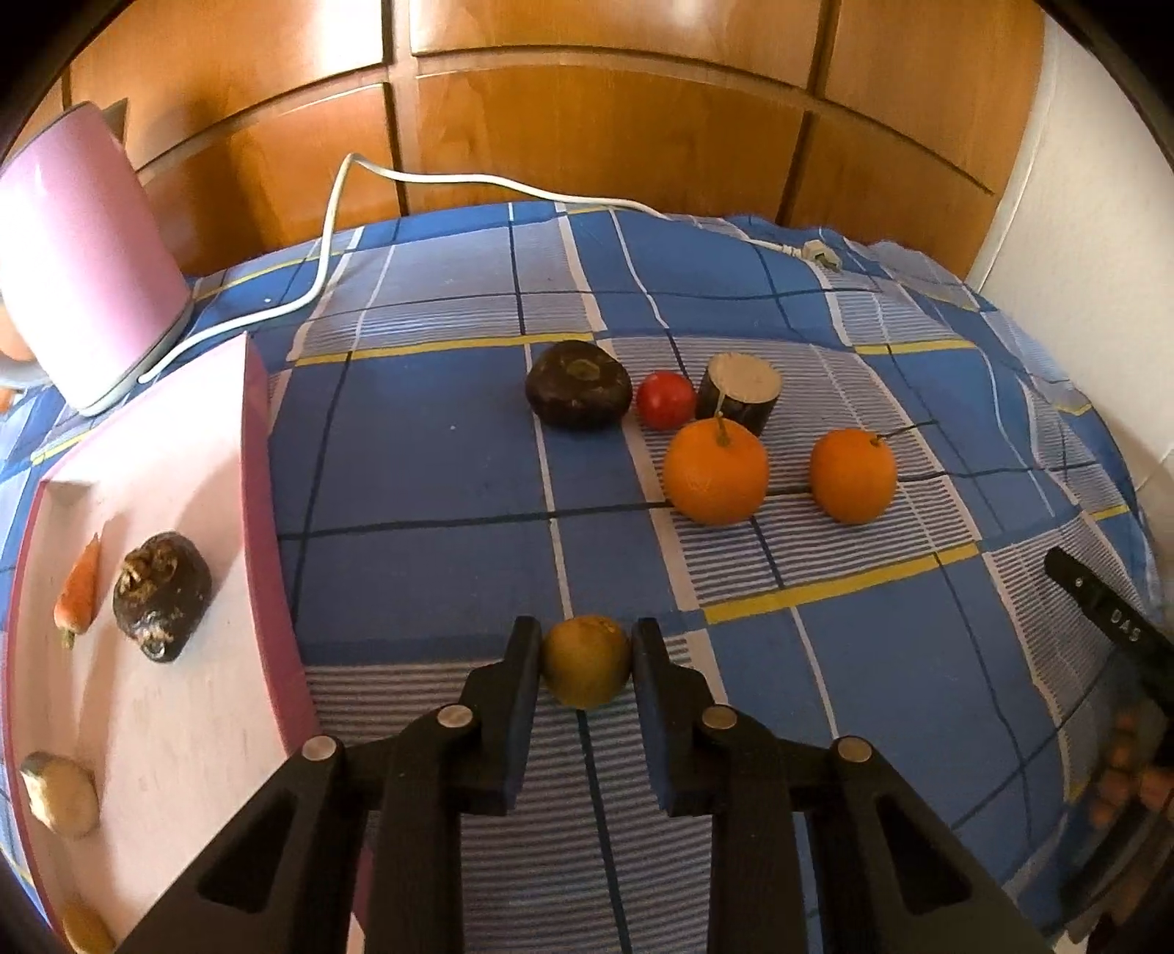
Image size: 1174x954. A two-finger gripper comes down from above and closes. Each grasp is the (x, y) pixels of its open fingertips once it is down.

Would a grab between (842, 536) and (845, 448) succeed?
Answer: Yes

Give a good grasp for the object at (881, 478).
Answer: [[819, 425], [847, 558]]

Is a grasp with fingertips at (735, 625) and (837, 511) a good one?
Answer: No

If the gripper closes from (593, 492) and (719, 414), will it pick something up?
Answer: No

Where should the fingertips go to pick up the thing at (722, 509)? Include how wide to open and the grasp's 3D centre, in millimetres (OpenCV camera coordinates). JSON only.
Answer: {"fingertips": [[635, 451], [782, 525]], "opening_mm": 60, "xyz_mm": [45, -9, 157]}

